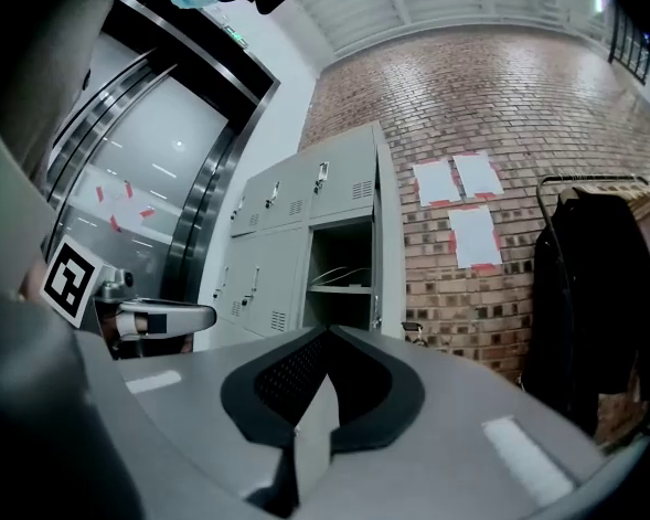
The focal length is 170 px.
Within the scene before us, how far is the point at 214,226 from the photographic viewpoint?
2.860ft

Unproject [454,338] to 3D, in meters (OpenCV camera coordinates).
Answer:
(0.532, 0.341, 0.559)

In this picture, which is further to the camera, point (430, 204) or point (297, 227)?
point (430, 204)

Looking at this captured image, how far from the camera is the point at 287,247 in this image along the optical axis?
2.037 ft

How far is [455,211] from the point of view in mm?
657

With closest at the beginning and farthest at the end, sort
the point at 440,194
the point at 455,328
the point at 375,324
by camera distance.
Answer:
the point at 375,324 < the point at 455,328 < the point at 440,194

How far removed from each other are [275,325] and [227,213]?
771mm

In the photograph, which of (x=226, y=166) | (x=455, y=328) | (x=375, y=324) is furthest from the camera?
(x=226, y=166)

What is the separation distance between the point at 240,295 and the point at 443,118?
5.431ft

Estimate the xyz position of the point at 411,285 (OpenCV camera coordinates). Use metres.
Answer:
(0.396, 0.123, 0.713)

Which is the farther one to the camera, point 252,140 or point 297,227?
point 252,140

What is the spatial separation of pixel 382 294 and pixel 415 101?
1.597 m

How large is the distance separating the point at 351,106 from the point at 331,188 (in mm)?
1540

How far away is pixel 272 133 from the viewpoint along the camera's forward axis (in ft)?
4.083

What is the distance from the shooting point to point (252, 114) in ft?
3.478

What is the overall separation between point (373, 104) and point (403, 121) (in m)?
0.500

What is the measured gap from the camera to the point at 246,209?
88.3 cm

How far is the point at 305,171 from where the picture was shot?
690 mm

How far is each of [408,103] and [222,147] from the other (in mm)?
1586

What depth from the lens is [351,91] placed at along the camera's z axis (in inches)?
55.19

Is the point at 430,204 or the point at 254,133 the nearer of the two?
the point at 430,204

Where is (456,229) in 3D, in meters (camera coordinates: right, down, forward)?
(0.616, -0.135, 0.643)

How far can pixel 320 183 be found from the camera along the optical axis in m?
0.616
